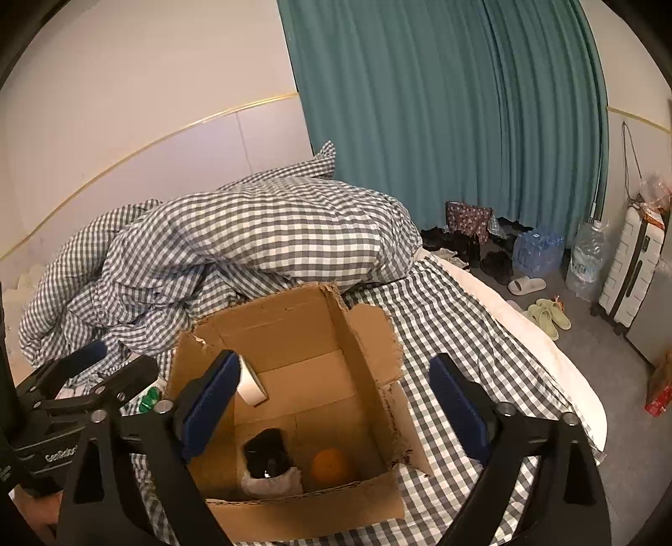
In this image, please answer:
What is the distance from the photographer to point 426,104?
132.7cm

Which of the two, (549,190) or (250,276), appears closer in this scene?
(250,276)

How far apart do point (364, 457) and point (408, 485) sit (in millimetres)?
73

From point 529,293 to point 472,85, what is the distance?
150.2 cm

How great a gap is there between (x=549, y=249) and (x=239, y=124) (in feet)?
6.310

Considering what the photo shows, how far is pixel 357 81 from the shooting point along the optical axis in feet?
3.766

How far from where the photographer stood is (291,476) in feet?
0.819

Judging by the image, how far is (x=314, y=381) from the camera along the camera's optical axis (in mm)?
408

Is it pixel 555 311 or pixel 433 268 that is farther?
pixel 555 311

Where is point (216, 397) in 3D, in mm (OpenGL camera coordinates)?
(-50, -49, -93)

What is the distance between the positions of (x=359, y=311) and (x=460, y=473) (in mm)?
251

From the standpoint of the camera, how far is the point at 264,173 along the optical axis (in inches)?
35.33

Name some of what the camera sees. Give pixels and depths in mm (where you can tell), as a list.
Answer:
- suitcase (630, 269)
- teal curtain (441, 105): 1350 mm

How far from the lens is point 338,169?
1.400m

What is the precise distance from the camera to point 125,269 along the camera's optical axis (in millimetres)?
444

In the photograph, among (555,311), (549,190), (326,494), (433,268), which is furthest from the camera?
(549,190)

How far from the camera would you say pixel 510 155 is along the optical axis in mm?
1581

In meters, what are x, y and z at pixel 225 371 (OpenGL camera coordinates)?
(-0.049, -0.040, -0.102)
